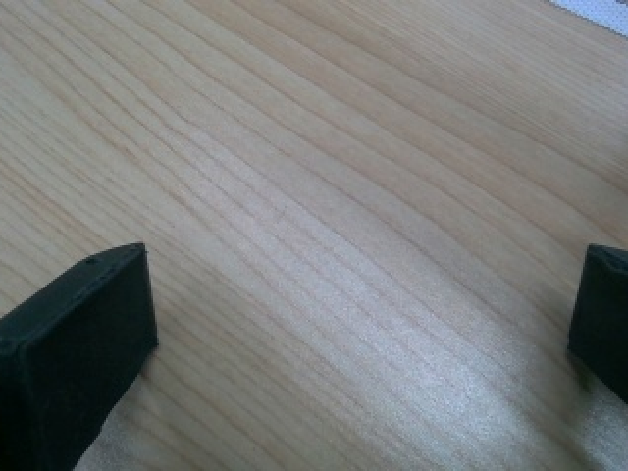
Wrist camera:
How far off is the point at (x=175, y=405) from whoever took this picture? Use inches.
3.7 in.
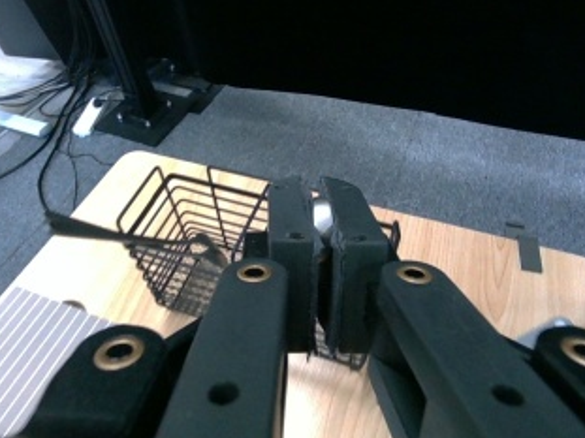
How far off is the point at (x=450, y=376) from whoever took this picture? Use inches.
2.1 in.
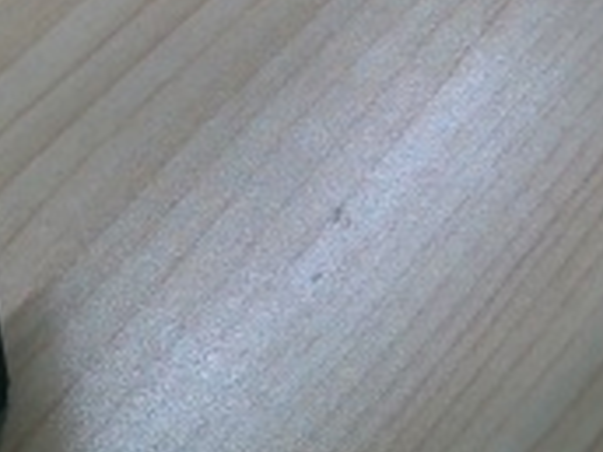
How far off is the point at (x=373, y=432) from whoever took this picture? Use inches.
3.7 in.
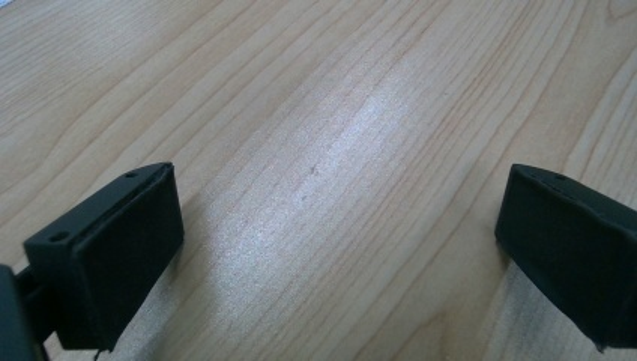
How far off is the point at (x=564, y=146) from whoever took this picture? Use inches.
4.3 in.
